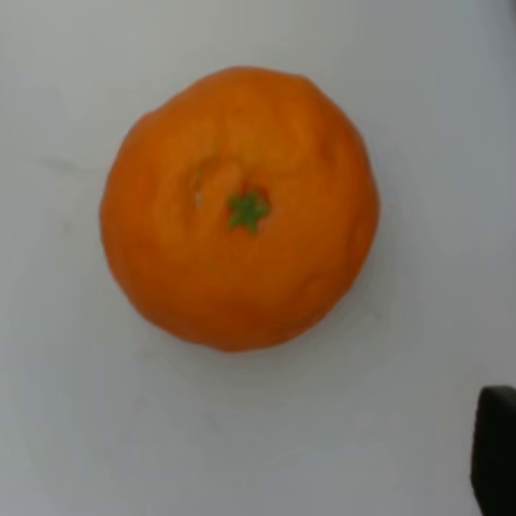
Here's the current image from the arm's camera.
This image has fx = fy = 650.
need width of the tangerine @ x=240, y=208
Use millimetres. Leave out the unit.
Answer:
72
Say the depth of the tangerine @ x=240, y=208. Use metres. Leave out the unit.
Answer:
0.154
